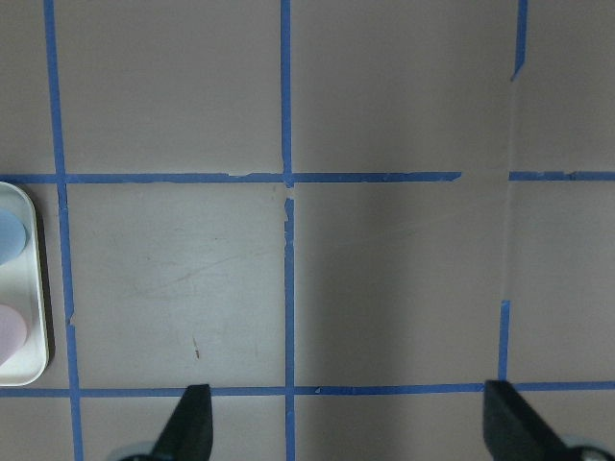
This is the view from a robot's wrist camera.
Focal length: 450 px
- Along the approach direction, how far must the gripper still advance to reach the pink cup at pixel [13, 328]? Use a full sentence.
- To be level with the pink cup at pixel [13, 328], the gripper must still advance 29.0 centimetres.
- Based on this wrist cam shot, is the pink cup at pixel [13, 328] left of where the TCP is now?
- Yes.
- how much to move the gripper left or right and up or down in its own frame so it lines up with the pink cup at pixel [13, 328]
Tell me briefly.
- Go 32.2 centimetres left and 7.6 centimetres down.
